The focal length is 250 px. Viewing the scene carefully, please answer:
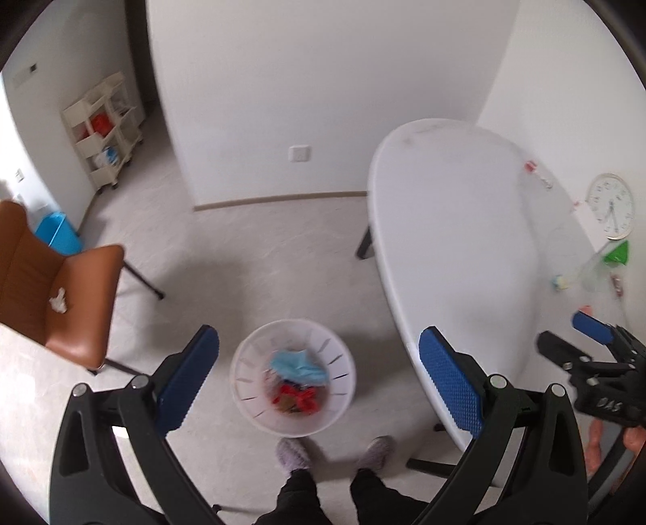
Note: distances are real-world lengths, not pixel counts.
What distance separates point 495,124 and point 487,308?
126.3 centimetres

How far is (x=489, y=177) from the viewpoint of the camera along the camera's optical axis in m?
0.534

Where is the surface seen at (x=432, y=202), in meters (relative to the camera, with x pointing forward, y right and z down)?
(0.436, 0.219, -0.118)

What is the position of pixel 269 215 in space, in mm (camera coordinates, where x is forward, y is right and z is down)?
(1359, -274, -267)

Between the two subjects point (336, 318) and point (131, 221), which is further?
point (131, 221)

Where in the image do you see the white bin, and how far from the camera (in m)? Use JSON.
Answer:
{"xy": [293, 387], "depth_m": 0.584}

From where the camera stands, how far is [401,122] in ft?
3.518

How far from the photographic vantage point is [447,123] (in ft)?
2.247

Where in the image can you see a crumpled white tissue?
(58, 301)

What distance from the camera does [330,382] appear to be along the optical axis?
1.916ft

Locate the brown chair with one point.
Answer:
[81,306]

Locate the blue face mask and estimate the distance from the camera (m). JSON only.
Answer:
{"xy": [297, 365], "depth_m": 0.583}

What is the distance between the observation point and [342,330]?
1.052 meters

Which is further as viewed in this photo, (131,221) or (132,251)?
(131,221)

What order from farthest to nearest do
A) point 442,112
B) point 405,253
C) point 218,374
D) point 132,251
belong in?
1. point 132,251
2. point 442,112
3. point 218,374
4. point 405,253

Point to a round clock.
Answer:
(610, 204)

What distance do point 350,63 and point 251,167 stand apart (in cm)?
71.4

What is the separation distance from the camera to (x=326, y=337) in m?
0.533

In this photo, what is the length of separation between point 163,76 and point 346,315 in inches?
51.83

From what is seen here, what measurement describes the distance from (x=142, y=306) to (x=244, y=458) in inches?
33.67

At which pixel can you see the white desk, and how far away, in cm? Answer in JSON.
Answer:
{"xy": [464, 250], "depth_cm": 38.0}

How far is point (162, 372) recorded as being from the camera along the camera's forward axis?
0.072m

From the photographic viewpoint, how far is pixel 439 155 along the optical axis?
21.29 inches
